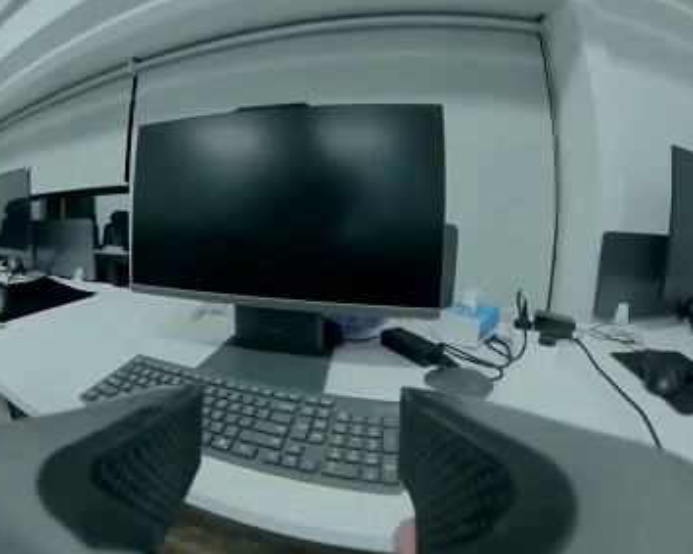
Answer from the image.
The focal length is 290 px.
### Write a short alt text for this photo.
Gripper facing an office desk with a computer

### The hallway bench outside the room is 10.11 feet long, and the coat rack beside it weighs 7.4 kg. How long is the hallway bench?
10.11 feet

### Could you figure out which of the keyboard seen at column 273, row 423 and point column 220, row 73 is farther away?
Point column 220, row 73.

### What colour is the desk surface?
The desk surface is white.

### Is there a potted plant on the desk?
No, there is no potted plant on the desk.

